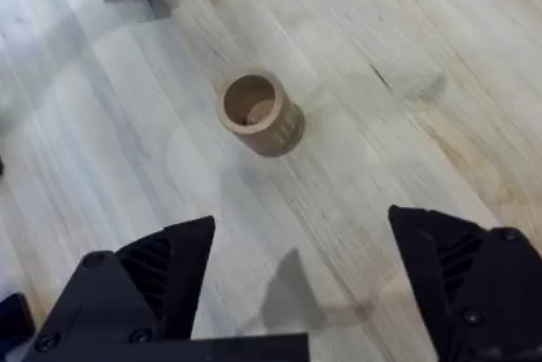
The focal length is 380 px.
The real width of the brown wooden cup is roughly five centimetres.
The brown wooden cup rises six centimetres from the table.
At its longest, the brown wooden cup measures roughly eight centimetres.
